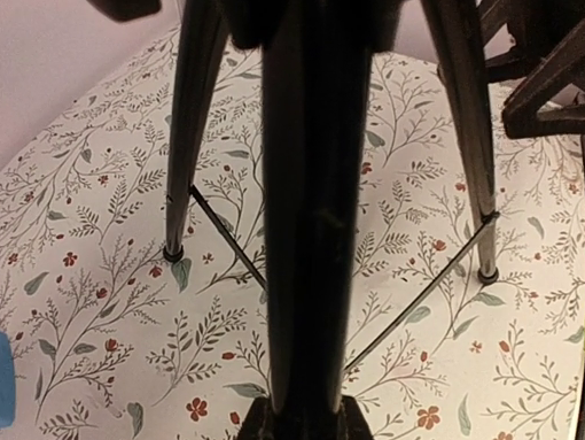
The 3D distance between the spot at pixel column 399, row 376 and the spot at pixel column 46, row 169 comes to 0.465 meters.
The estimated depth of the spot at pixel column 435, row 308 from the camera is 0.300 meters.
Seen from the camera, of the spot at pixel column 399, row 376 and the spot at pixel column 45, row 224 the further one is the spot at pixel column 45, row 224.
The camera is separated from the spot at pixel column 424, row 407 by 0.252 meters.
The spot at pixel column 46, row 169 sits 0.433 meters from the camera.
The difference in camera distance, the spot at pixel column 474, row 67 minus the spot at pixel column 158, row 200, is -0.299 meters.
